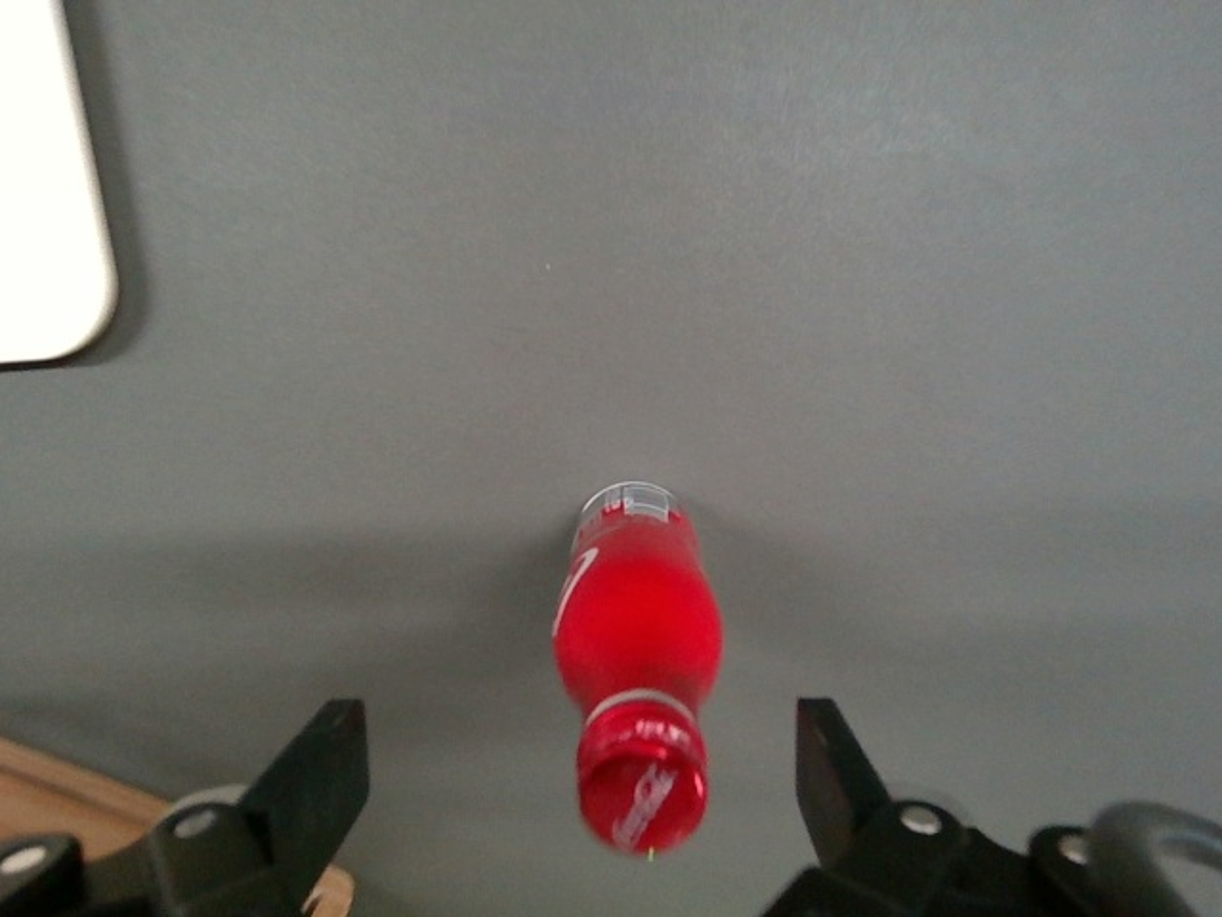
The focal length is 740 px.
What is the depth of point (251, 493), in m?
0.32
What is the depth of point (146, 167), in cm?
29.1
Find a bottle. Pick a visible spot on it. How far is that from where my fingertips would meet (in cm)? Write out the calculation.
Where the fingertips would meet: pixel (573, 712), depth ≈ 15.5 cm
Bottle: pixel (638, 621), depth ≈ 19.6 cm
Ahead = object depth - fingertip depth = 19.6 - 15.5 = 4.1 cm
Right of the fingertips ≈ 1.5 cm
Down from the fingertips ≈ -1.0 cm
Total distance = √(ahead² + right² + down²) = √(4.1² + 1.5² + (-1.0)²) = 4.5 cm
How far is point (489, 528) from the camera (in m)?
0.32
